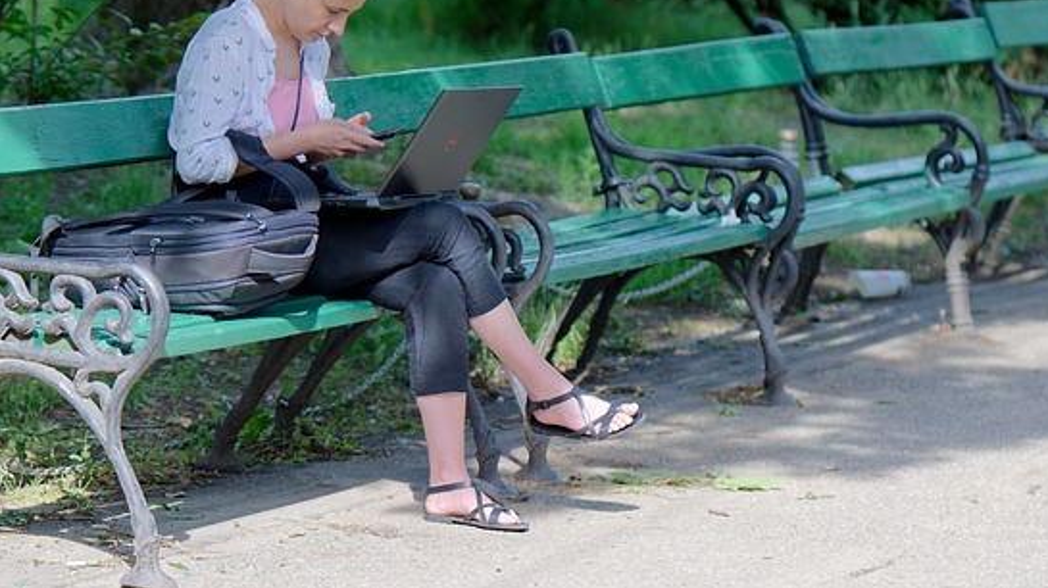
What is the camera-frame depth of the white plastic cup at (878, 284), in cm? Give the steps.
Edges: (846, 284), (911, 284)
True size parallel to the image plane: about 24.7 cm
Apparent size = 911 - 846 = 65 px
Focal length: about 3490 px
Distance from the camera = focal length * true size / apparent size = 3490 * 24.7 / 65 = 1326.2 cm
